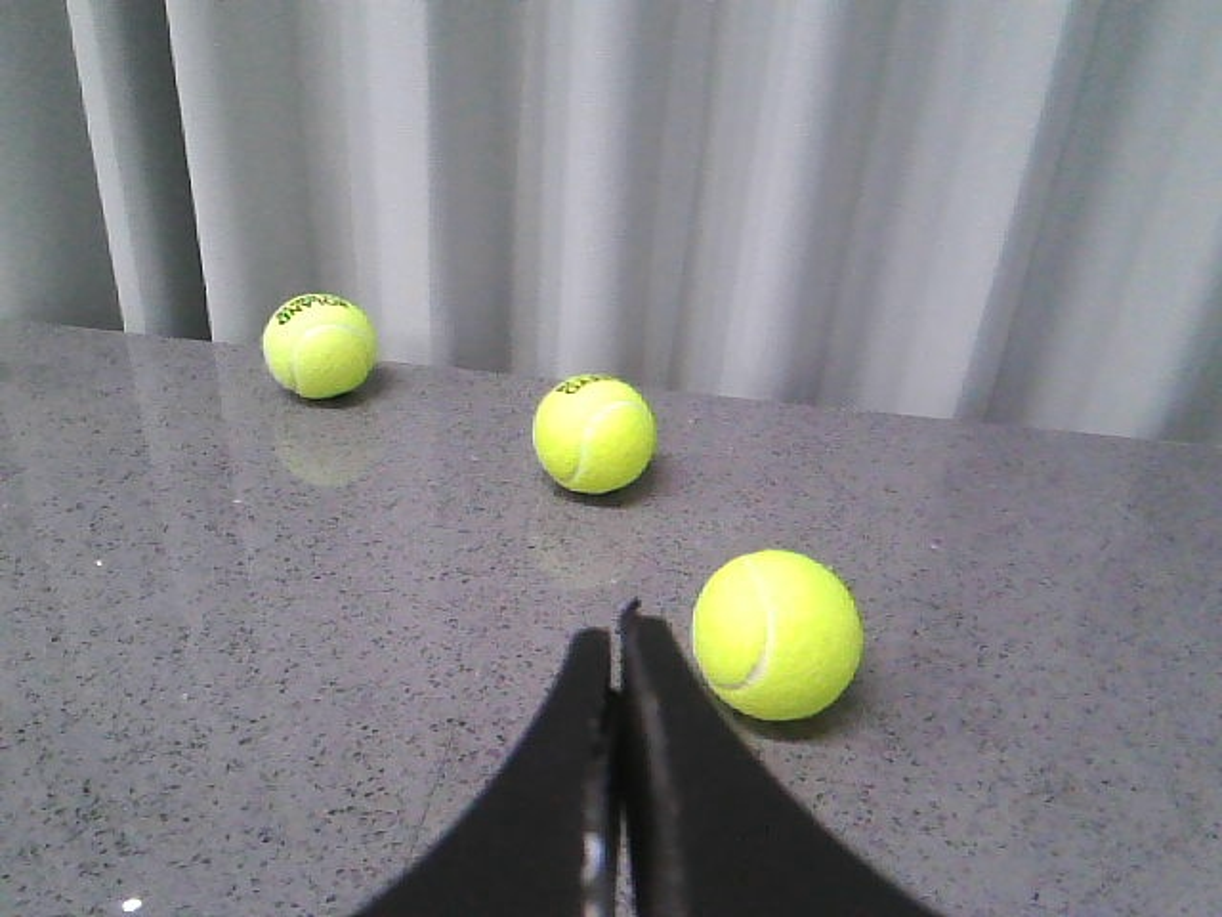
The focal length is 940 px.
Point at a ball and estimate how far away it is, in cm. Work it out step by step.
Location: (778, 639)
Opposite edges: (692, 635), (862, 635)
Apparent size = 862 - 692 = 170 px
Actual size ~ 6.6 cm
Distance from the camera = focal length * actual size / apparent size = 940 * 6.6 / 170 = 36.5 cm
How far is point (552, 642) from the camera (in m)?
0.42
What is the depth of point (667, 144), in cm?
62.9
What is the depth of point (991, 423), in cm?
65.1
